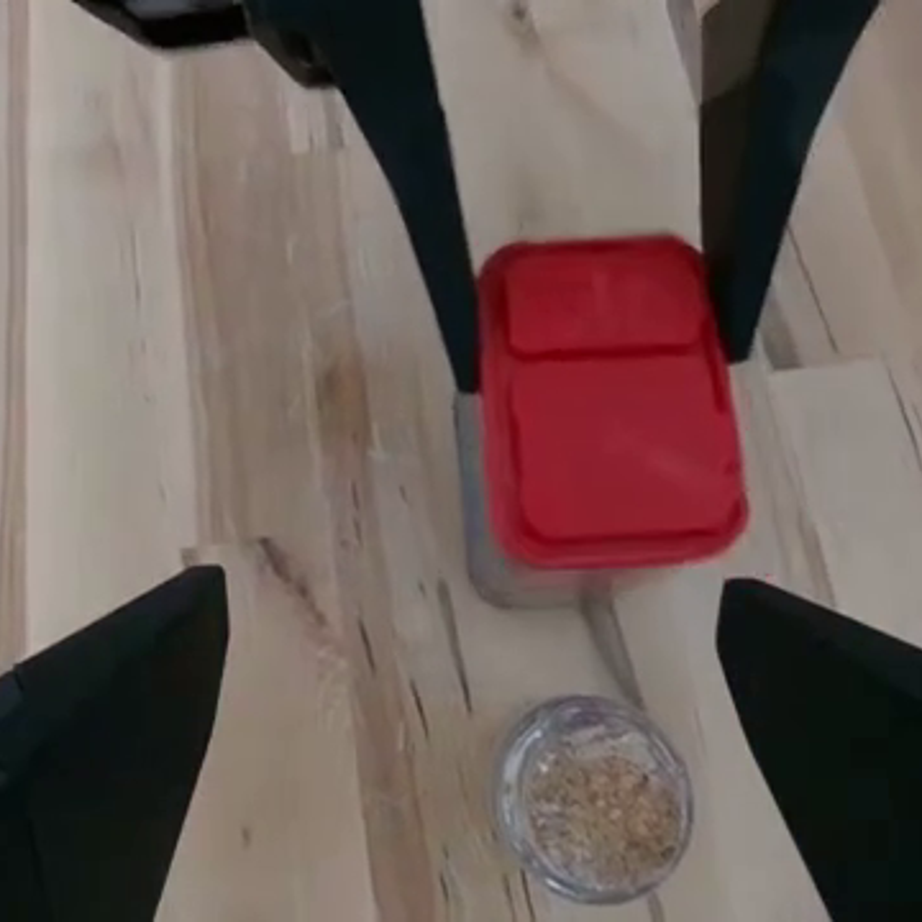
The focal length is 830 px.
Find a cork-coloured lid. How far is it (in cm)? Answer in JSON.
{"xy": [595, 800], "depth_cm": 15.8}
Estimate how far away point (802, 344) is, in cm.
24.8
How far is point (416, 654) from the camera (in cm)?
22.6
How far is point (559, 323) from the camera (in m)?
0.160
